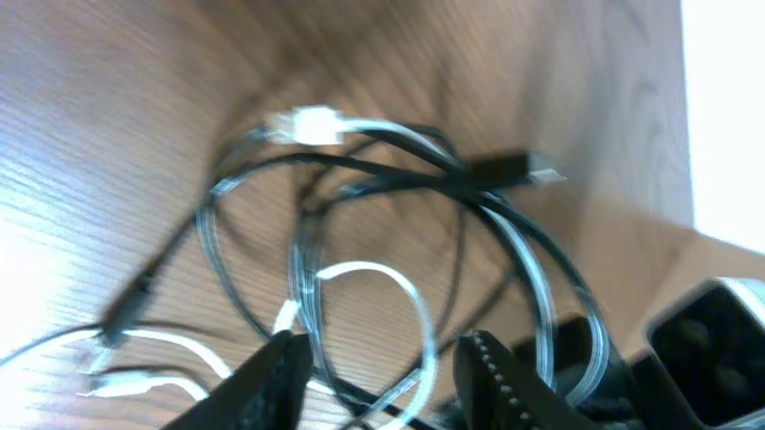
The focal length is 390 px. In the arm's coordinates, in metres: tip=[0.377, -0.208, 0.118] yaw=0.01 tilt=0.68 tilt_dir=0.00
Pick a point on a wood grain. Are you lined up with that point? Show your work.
Wood grain: at (139, 79)
Where the gripper would land if lowered vertically: (217, 191)
Offset right in the image ≈ -0.020 m
Offset up in the image ≈ 0.052 m
Image right, in the arm's axes = (cos(yaw), sin(yaw)) = (cos(0.01), sin(0.01)) = (1.000, 0.010)
Image up, in the arm's axes = (-sin(yaw), cos(yaw)) = (-0.010, 1.000)
Move = offset right × image right + offset up × image up = -0.020 × (1.000, 0.010) + 0.052 × (-0.010, 1.000) = (-0.021, 0.052) m
Goal = tip + move = (0.377, -0.208) + (-0.021, 0.052) = (0.356, -0.156) m
Distance to move = √((-0.021)² + 0.052²) = 0.056 m
Lined up (within 0.02 m)? 0.056 ≥ 0.02, so no
